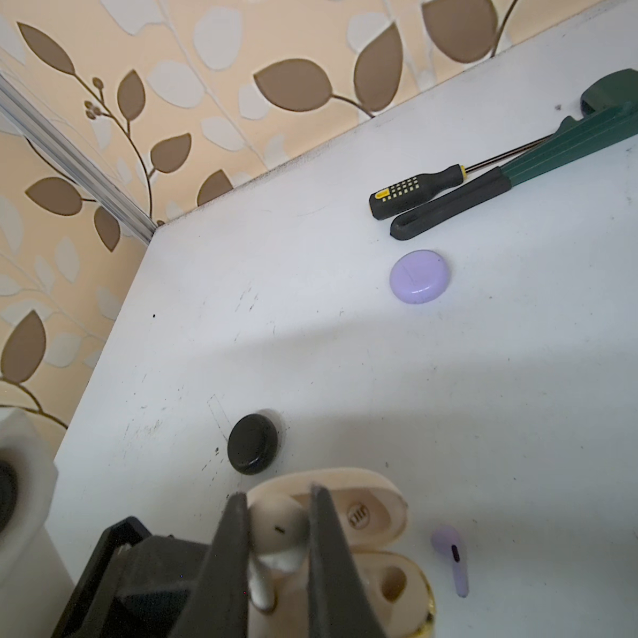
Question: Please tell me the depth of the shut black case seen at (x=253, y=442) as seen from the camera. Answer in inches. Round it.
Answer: 12 inches

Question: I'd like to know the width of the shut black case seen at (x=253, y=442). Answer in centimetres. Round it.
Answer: 5 centimetres

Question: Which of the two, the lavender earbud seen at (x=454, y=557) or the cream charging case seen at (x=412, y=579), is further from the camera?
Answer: the lavender earbud

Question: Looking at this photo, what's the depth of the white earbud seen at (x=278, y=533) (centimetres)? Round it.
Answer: 9 centimetres

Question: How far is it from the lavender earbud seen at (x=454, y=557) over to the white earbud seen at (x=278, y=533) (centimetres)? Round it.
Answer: 18 centimetres

